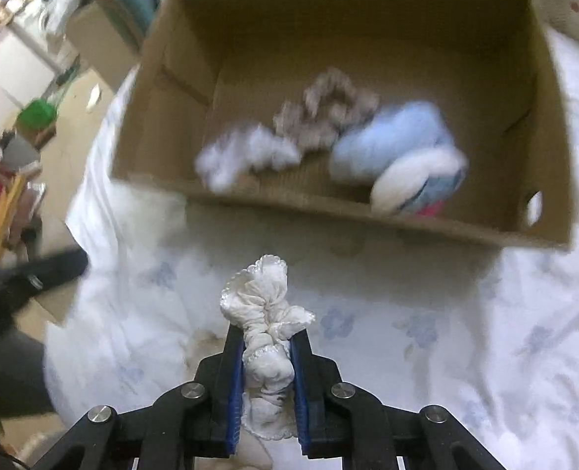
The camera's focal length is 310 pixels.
Prompt: From this vantage point, how far off is the spot at <260, 295> (centimetres)? Digits only.
Response: 11.0

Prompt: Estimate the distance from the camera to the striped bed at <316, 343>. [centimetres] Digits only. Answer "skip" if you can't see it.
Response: skip

Prompt: Say the depth of the spot at <73, 187>. [centimetres] Digits only.
Response: 108.4

Prompt: Can the camera see the white frilly scrunchie right now?
Response: Yes.

